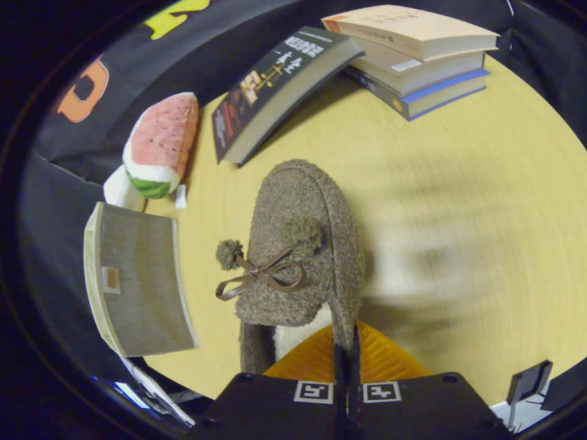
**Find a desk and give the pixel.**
[492, 202]

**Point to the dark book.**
[279, 85]

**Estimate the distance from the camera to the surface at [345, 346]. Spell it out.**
ten centimetres

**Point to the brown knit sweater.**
not in frame

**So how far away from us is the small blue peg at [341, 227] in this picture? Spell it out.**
not in frame

